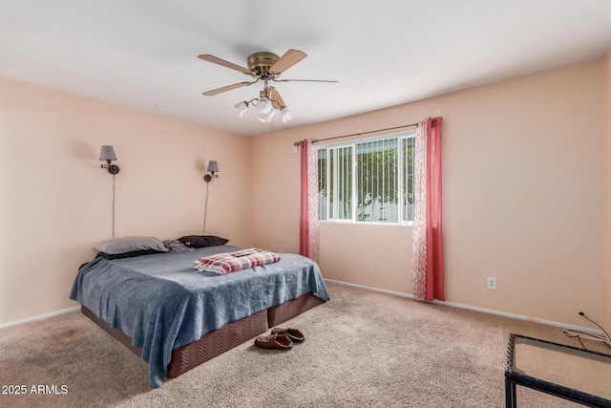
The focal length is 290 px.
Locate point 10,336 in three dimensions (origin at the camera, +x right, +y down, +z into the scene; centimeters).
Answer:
(-265, 119, 260)

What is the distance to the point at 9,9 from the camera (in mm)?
1870

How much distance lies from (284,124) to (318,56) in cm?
219

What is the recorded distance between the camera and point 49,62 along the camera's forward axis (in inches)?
102

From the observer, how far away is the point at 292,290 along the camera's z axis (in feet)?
9.73

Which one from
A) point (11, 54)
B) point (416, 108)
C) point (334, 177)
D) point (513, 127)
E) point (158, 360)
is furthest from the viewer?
point (334, 177)

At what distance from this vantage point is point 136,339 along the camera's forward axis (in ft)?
6.74

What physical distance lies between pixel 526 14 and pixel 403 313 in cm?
274

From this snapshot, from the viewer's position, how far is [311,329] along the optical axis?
271 cm

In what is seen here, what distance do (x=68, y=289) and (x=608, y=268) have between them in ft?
17.5

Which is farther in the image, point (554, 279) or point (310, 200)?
point (310, 200)

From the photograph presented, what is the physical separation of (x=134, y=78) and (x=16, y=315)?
2661 millimetres

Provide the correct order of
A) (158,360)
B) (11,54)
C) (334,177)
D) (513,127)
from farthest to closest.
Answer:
(334,177) > (513,127) > (11,54) > (158,360)

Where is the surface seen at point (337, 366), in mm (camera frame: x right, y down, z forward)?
(232, 1175, 2094)

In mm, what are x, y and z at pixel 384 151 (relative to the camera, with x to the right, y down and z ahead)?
(1063, -709, 3902)

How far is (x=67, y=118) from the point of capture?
326cm

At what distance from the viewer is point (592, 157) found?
2.61 meters

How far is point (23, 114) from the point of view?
9.74 feet

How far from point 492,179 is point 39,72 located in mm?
4663

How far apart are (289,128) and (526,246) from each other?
3590 millimetres

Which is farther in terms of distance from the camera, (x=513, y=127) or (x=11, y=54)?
(x=513, y=127)

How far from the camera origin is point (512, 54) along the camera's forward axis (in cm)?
248

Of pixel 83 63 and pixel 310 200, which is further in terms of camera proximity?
pixel 310 200
